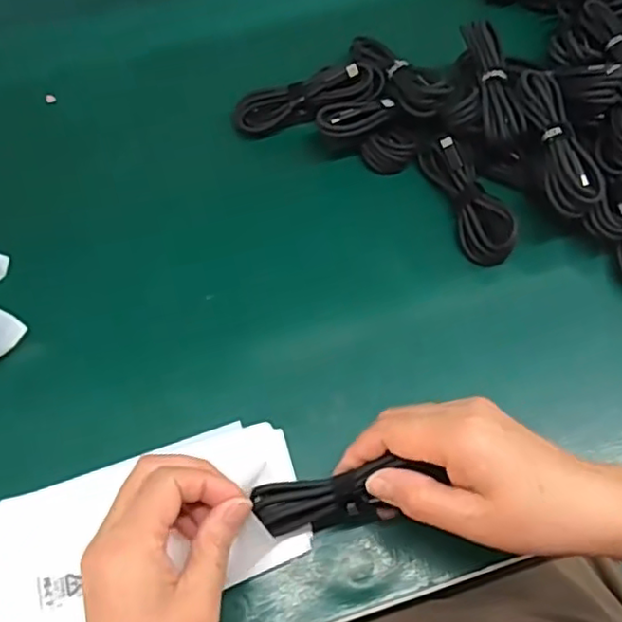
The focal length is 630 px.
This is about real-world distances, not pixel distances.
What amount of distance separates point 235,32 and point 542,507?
47.7 centimetres

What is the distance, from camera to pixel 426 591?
0.36m

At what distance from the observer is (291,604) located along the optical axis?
0.35 m

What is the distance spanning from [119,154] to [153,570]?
1.130 feet

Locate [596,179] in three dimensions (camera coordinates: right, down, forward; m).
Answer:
(0.191, -0.088, 0.420)

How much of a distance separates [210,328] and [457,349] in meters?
0.17

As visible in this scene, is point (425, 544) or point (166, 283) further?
point (166, 283)

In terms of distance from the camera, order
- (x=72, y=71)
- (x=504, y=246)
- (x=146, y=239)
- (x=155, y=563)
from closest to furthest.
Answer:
(x=155, y=563) → (x=504, y=246) → (x=146, y=239) → (x=72, y=71)

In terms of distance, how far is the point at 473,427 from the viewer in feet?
0.98

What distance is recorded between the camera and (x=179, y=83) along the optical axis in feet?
1.78

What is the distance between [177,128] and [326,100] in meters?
0.13

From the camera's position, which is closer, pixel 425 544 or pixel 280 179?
pixel 425 544

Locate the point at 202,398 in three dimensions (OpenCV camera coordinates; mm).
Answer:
(-73, 59, 423)

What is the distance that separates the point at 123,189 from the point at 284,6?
24.3 cm

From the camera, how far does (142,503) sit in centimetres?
29.4

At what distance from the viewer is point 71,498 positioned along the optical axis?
1.267ft

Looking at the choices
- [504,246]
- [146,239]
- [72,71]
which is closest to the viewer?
[504,246]

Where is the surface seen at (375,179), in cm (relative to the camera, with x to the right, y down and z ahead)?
(5.0, -10.2, 48.9)

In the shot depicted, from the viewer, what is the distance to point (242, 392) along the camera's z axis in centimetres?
42.2

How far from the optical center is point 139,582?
27.5 centimetres

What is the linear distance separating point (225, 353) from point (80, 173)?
0.20 m

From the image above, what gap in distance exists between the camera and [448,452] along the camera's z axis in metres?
0.30

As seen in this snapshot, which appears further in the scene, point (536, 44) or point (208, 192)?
point (536, 44)
